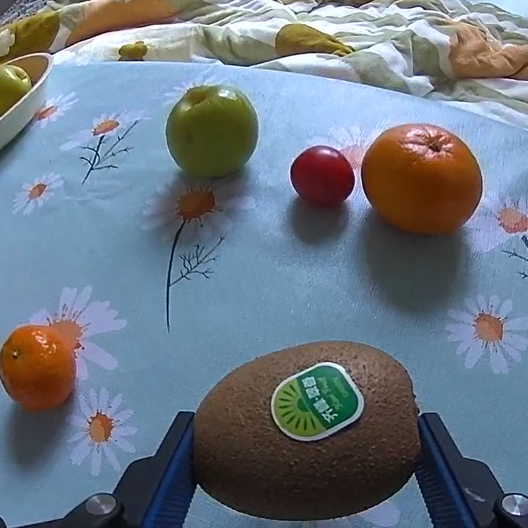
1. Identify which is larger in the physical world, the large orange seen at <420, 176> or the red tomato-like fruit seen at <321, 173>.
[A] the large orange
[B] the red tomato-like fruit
A
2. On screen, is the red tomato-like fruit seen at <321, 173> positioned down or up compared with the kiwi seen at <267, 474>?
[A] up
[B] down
A
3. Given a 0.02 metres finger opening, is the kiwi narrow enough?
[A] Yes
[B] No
B
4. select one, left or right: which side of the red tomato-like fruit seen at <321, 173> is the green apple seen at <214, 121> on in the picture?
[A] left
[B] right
A
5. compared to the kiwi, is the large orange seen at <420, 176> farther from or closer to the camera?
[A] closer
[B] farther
B
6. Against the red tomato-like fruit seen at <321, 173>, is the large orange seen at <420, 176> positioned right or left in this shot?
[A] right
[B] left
A
